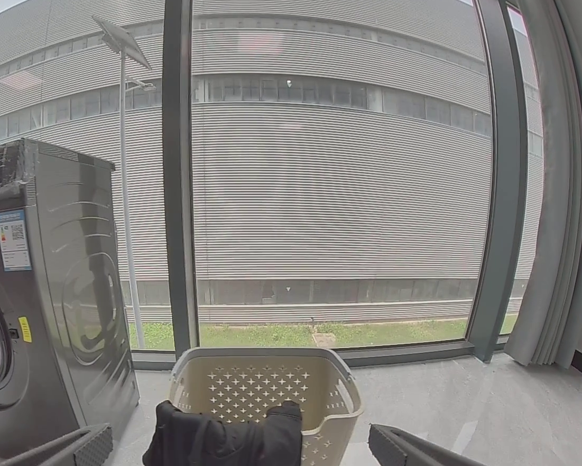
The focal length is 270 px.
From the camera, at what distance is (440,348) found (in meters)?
1.300

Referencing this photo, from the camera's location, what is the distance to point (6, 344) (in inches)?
13.72

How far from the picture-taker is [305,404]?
0.650 meters

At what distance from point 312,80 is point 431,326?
126.3 cm

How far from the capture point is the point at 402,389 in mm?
1036

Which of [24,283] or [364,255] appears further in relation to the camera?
[364,255]

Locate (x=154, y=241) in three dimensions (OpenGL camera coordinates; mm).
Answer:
(-518, -21, -970)

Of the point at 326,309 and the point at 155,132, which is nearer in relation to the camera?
the point at 155,132

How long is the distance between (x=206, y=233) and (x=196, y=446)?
0.782 metres

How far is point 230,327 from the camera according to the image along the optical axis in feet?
3.622

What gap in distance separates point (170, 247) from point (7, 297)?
22.85 inches

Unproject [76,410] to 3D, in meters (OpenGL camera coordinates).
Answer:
(-0.465, -0.380, -0.399)

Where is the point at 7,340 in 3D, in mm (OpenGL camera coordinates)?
(-591, -201, -349)

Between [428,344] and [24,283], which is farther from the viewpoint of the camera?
[428,344]

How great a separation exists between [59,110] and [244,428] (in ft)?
4.393

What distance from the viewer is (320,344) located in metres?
1.209

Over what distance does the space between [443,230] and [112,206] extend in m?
1.349

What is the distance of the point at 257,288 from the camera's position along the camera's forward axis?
43.80 inches

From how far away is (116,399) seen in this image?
60.2 cm

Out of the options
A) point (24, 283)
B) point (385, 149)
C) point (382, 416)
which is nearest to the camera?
point (24, 283)

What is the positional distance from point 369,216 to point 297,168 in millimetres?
353

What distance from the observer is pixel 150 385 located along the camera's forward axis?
89.0 centimetres

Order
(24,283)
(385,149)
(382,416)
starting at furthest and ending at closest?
1. (385,149)
2. (382,416)
3. (24,283)
